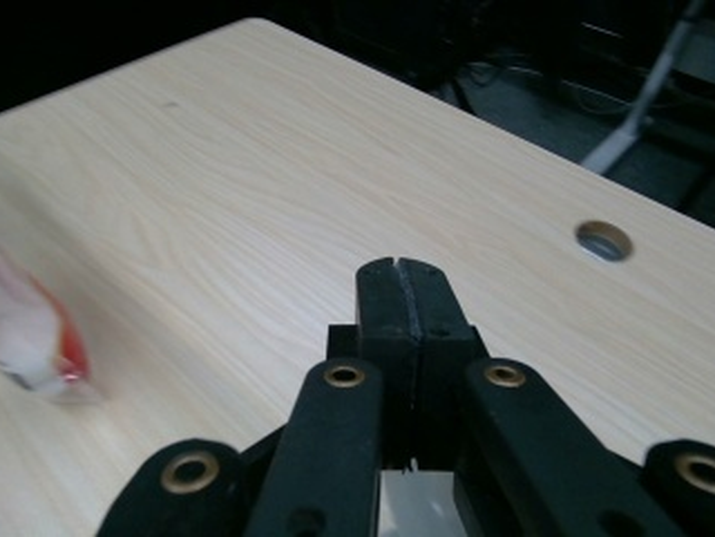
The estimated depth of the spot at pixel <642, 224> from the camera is 17.1 in.
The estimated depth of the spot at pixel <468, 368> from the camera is 3.0 in.
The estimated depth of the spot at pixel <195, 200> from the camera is 17.0 in.
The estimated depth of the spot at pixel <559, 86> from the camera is 70.1 in.
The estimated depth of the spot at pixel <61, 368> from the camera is 10.3 in.
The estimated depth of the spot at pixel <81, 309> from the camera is 13.9 in.
